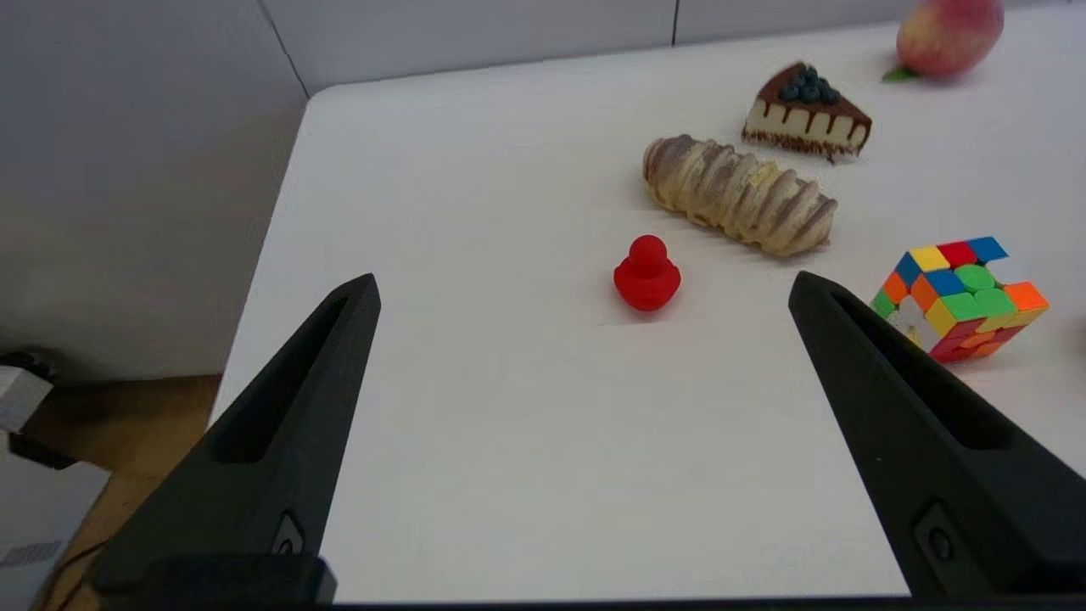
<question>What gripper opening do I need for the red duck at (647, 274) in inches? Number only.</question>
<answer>1.7</answer>
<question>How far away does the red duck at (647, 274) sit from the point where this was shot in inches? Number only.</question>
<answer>14.9</answer>
